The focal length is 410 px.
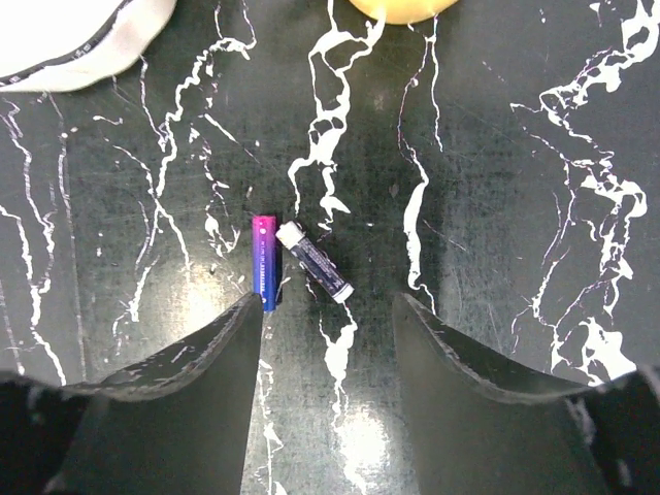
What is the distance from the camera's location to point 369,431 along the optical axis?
0.641 ft

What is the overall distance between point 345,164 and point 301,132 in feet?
0.08

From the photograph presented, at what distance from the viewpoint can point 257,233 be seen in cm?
17.8

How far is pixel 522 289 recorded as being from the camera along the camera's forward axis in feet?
0.61

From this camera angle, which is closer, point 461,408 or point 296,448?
point 461,408

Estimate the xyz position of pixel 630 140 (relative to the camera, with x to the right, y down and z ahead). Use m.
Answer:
(0.132, -0.049, 0.178)

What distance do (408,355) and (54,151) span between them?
18.5cm

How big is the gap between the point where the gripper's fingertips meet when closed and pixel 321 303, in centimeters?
4.1

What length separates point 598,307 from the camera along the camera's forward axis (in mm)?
185

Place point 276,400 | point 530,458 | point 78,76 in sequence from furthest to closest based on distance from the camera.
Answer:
point 276,400 → point 78,76 → point 530,458

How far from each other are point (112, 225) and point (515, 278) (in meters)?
0.19

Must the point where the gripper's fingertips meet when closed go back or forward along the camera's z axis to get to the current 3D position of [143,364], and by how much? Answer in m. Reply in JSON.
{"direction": "back", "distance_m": 0.066}

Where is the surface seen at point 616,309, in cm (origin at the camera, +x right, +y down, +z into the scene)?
(13.1, 2.7, 18.5)

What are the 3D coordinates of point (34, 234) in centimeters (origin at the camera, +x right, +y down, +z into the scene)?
(-14.3, -0.8, 19.1)

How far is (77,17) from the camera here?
139 millimetres

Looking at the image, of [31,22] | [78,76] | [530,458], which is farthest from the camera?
[78,76]

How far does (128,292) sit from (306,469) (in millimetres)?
123

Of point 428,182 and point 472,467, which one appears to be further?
point 428,182

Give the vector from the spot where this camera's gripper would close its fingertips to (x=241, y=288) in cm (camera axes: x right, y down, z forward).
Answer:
(-4.2, -0.2, 4.1)

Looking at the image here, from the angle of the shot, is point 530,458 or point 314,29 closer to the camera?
point 530,458

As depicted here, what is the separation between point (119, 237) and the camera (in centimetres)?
19.0

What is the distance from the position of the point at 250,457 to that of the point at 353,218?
128mm

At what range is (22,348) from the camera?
0.20 m

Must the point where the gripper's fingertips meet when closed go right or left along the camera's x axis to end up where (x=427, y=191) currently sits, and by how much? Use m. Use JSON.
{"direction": "right", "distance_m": 0.044}

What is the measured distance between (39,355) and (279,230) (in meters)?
0.14

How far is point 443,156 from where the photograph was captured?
181mm

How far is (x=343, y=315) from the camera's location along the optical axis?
0.623 ft
